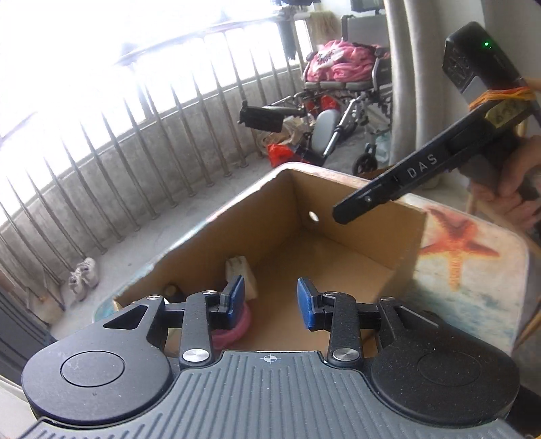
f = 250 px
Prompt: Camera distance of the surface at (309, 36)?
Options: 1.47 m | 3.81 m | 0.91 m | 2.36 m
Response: 1.47 m

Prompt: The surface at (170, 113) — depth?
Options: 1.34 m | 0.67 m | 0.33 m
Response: 1.34 m

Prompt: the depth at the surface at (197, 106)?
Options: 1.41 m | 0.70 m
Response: 1.41 m

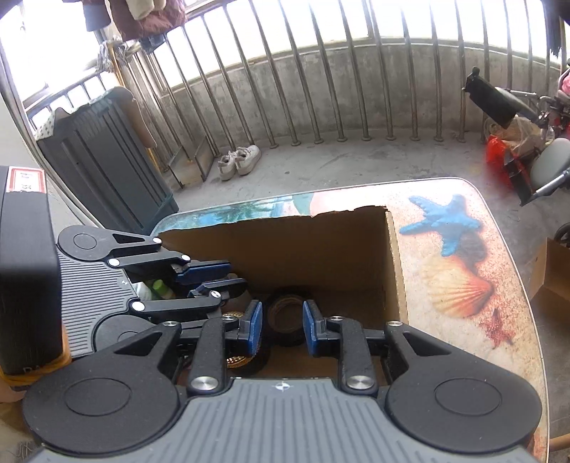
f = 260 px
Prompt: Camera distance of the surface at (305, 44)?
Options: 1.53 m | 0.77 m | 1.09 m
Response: 1.09 m

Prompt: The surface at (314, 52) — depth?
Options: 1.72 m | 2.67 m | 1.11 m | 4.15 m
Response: 1.11 m

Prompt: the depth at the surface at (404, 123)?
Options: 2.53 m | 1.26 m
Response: 1.26 m

